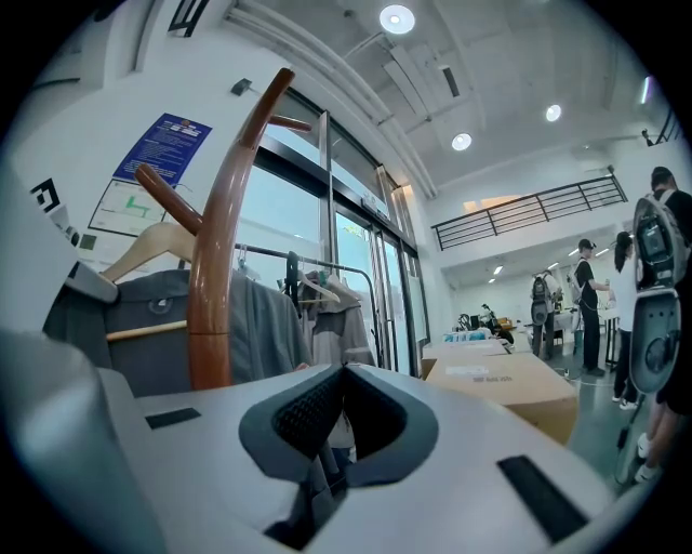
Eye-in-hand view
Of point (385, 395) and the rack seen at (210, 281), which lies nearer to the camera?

point (385, 395)

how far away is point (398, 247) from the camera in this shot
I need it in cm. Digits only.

272.2

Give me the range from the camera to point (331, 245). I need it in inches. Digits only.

54.8

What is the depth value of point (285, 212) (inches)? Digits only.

49.3

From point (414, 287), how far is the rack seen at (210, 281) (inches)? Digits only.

128.2

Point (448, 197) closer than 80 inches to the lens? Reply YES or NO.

NO.

